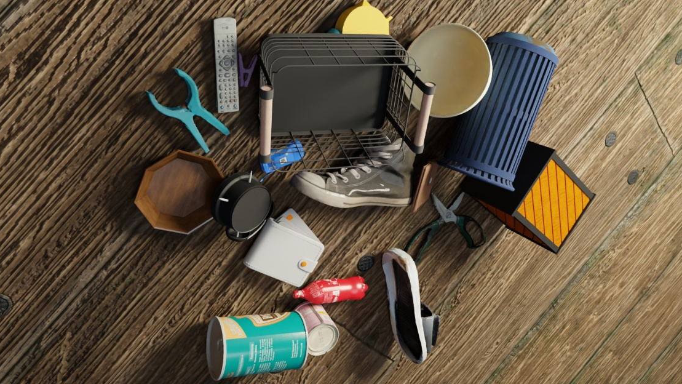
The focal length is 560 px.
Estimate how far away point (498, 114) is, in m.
0.911
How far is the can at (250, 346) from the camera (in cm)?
94.7
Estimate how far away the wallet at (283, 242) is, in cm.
94.9
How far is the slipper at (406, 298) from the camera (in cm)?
109.0
